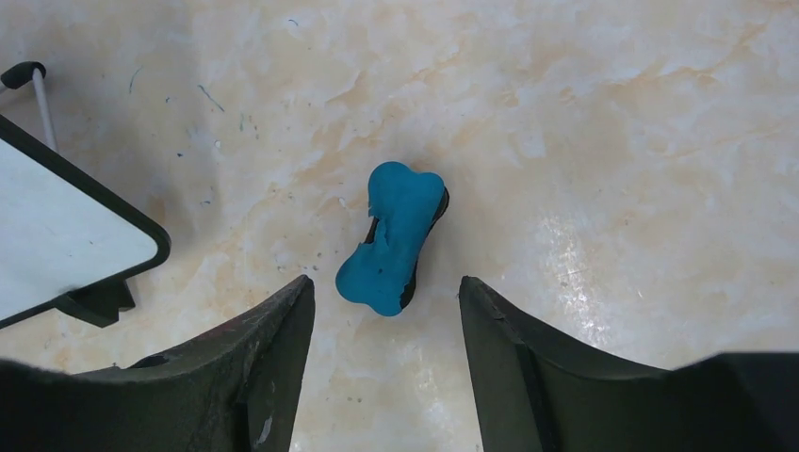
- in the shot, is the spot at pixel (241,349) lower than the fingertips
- yes
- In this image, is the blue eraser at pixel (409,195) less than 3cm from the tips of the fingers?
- no
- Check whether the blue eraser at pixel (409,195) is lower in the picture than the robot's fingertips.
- no
